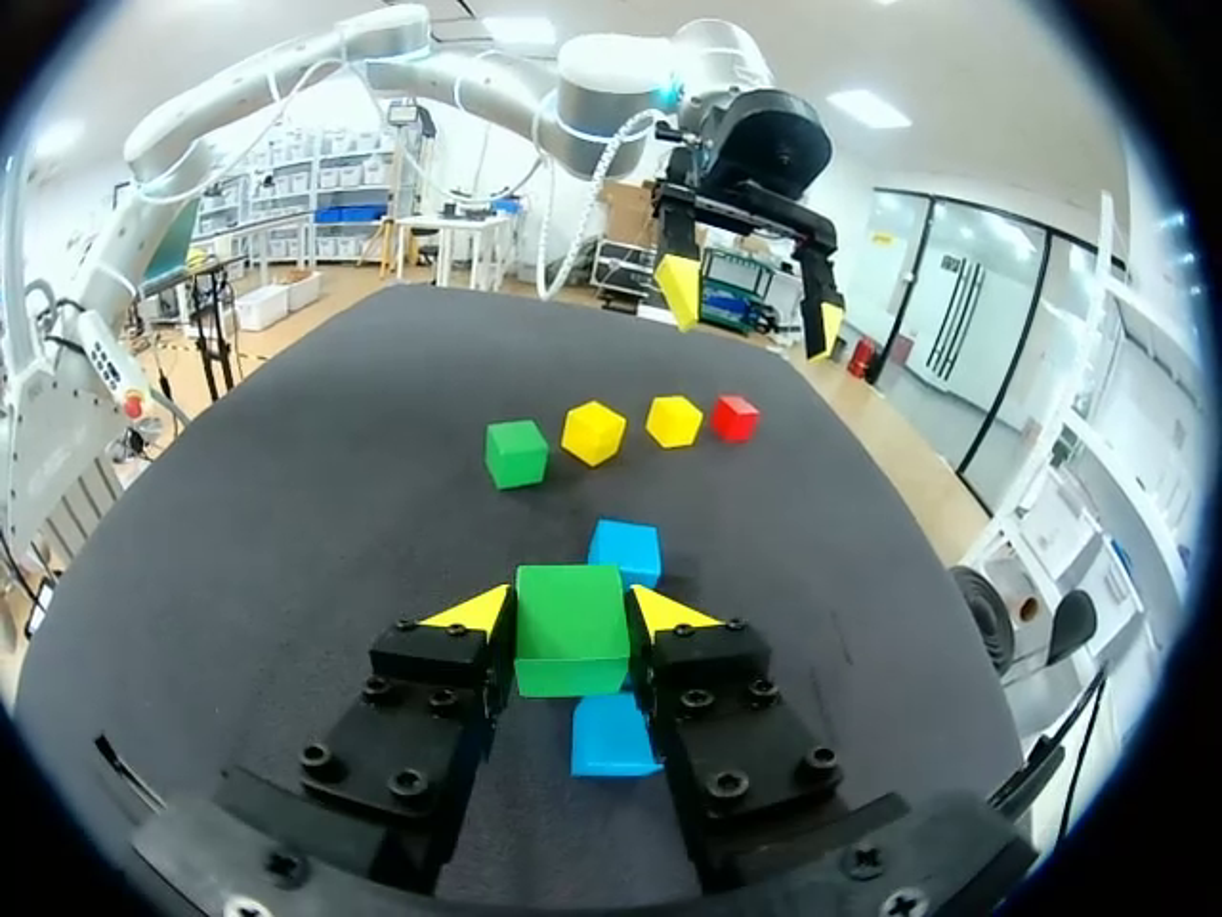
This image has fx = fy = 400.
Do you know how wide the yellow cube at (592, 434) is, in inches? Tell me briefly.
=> The real-world width of the yellow cube at (592, 434) is close to 1.7 in.
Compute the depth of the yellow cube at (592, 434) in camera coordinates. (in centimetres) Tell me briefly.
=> The distance from the camera to the yellow cube at (592, 434) is 27.5 cm.
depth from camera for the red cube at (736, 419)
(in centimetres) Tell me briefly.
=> The z-distance from the camera to the red cube at (736, 419) is 33.9 cm.
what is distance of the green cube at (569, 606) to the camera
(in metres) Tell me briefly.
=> The green cube at (569, 606) lies at roughly 0.098 m from the camera.
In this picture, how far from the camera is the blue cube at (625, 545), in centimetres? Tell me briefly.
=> The blue cube at (625, 545) sits 18.9 cm from the camera.
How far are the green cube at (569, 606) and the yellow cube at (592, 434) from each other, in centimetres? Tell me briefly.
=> distance from the green cube at (569, 606) to the yellow cube at (592, 434) is roughly 18.4 cm
